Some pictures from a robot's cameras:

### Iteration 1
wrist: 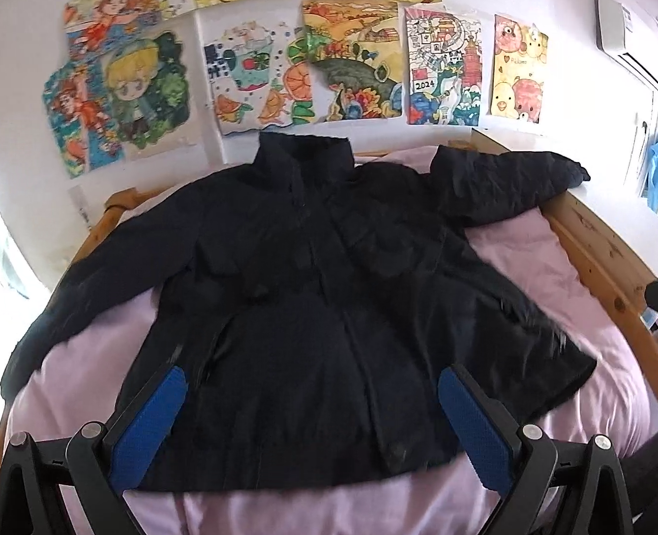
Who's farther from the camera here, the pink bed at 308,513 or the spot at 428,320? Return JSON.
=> {"result": "spot at 428,320"}
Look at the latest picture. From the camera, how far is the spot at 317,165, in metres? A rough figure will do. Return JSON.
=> {"result_m": 0.61}

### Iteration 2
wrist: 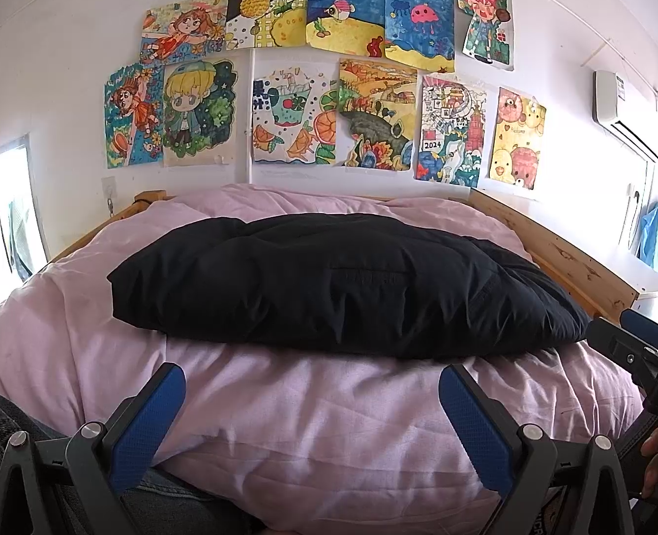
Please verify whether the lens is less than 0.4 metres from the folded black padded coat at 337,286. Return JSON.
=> {"result": true}
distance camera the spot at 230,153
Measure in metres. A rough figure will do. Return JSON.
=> {"result_m": 0.85}
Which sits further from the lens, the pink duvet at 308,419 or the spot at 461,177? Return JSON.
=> {"result": "spot at 461,177"}
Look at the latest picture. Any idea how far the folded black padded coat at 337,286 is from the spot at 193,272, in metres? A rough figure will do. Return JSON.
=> {"result_m": 0.10}
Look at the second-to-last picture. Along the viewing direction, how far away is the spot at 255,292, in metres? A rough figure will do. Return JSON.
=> {"result_m": 0.42}
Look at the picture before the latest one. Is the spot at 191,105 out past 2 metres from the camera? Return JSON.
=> {"result": false}
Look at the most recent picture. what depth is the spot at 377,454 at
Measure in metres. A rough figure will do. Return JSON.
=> {"result_m": 0.16}
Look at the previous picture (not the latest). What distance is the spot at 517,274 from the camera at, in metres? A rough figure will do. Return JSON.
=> {"result_m": 0.43}
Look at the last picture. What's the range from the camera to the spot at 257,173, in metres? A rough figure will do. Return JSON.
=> {"result_m": 0.88}
